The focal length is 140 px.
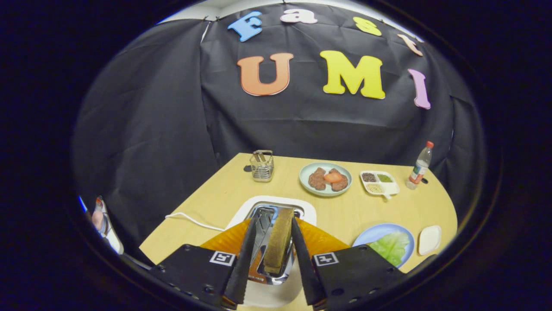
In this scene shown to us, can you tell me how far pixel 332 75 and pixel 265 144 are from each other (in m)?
0.593

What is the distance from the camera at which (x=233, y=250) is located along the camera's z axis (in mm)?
72

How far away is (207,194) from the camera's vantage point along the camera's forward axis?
1.447 ft

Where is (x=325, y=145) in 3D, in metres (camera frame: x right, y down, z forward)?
(0.254, -0.083, 0.748)

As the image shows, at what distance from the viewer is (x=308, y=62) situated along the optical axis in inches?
21.81

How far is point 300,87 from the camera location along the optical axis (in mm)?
635

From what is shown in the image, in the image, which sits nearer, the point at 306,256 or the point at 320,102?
the point at 306,256

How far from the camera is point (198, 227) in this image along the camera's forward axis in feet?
0.960

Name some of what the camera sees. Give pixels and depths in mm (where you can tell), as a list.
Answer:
- blue plate (371, 235): 244 mm
- table (215, 194): 443 mm
- toaster (273, 215)

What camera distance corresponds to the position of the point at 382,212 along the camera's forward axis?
31.8 cm

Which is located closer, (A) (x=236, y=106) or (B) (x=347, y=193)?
(B) (x=347, y=193)

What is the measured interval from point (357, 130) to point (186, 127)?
95.0 cm

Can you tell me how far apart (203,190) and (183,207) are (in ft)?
0.378

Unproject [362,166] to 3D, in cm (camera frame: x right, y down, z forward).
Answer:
(40.3, 4.6, 59.3)

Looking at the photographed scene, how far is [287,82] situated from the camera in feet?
2.075

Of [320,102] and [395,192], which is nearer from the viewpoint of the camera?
[395,192]

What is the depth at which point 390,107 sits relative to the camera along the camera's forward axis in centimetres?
54.3

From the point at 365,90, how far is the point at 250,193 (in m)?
0.801
